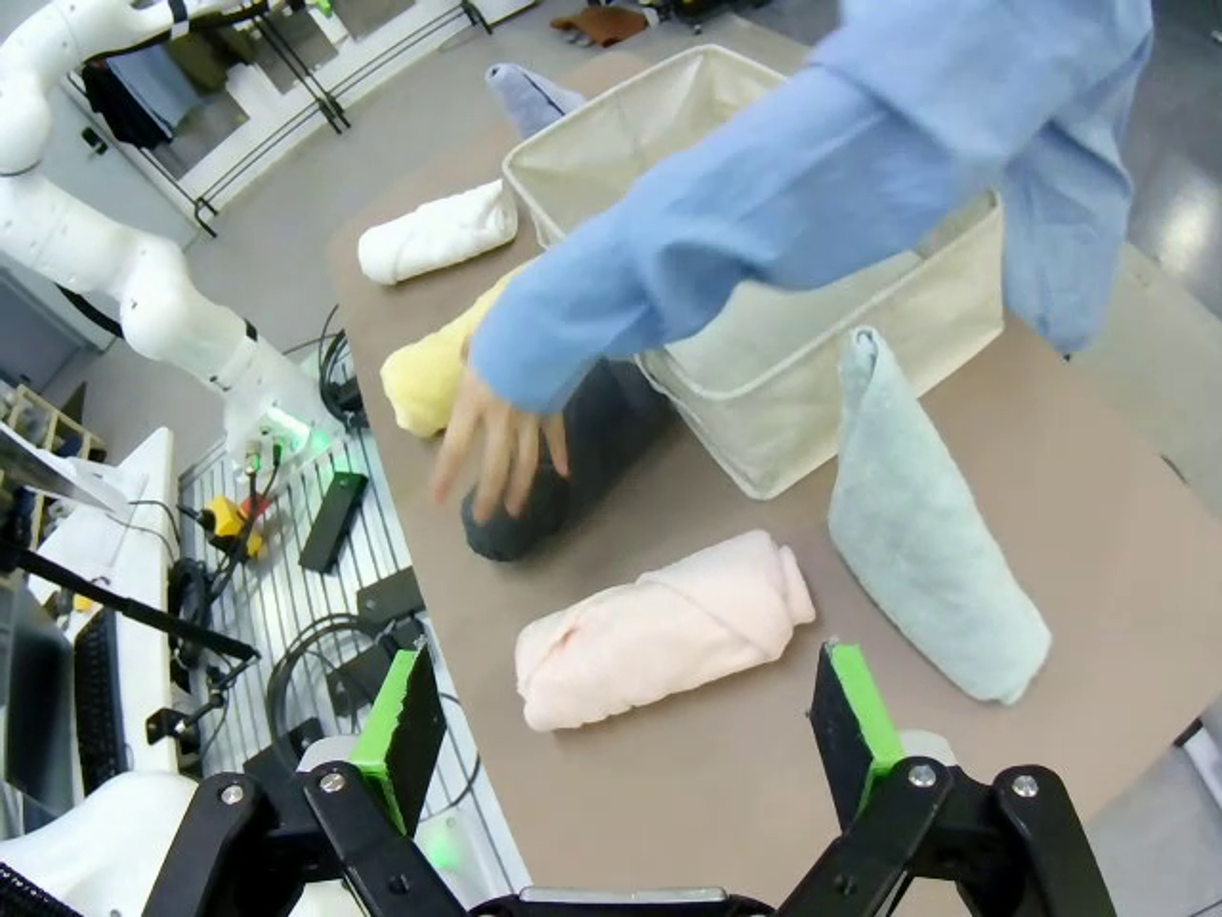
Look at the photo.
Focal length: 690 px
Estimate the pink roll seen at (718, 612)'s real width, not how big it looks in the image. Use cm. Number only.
8.2
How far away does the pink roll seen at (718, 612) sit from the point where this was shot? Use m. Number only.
0.444
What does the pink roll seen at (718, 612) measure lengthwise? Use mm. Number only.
212
